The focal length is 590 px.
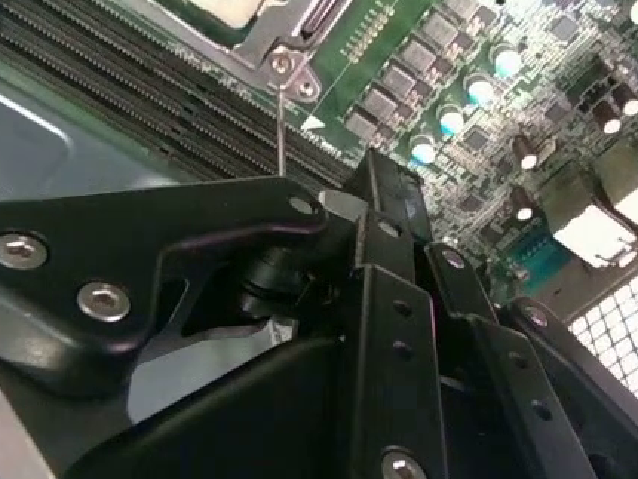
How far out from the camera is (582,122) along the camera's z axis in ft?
0.653

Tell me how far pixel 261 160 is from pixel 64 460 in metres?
0.167

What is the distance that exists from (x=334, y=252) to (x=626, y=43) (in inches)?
5.31

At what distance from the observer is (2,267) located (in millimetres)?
69

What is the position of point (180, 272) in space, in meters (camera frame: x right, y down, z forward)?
(-0.021, 0.005, 0.090)

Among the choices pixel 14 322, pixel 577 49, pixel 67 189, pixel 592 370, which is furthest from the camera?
pixel 67 189

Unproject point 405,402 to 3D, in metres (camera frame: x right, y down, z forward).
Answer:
(0.011, 0.020, 0.073)

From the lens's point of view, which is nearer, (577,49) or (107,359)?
(107,359)

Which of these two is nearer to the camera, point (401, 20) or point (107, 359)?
point (107, 359)

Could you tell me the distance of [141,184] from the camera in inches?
8.95

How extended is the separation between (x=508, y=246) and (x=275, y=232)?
0.158 metres

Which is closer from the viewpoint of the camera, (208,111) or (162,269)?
(162,269)

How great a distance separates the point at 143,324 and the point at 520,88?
0.537 feet

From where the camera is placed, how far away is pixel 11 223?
0.248 feet

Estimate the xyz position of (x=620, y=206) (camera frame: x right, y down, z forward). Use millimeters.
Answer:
(98, -11, 185)

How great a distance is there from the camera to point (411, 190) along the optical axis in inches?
5.75

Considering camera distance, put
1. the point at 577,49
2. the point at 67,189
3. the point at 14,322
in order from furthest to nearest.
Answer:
the point at 67,189, the point at 577,49, the point at 14,322

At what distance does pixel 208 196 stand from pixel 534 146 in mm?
146

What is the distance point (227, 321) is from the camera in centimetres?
10.8

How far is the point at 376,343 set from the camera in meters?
0.081

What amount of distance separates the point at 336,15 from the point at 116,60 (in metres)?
0.079

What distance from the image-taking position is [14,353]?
0.068 m

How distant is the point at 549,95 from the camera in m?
0.195
